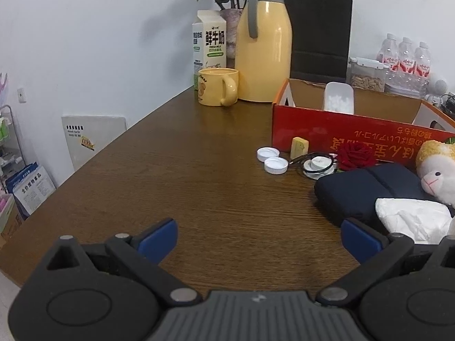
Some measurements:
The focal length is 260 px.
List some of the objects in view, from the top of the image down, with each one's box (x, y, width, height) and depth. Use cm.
milk carton: [192, 10, 34, 80], 61.1 cm
plastic water bottle: [378, 33, 21, 38], 71.6 cm
plastic water bottle: [399, 37, 16, 37], 70.4 cm
plastic water bottle: [414, 42, 17, 35], 69.5 cm
yellow mug: [198, 68, 41, 38], 55.1 cm
red rose: [337, 142, 40, 29], 31.8 cm
dark blue cushion: [314, 163, 121, 71], 24.7 cm
white cloth: [375, 198, 77, 46], 20.8 cm

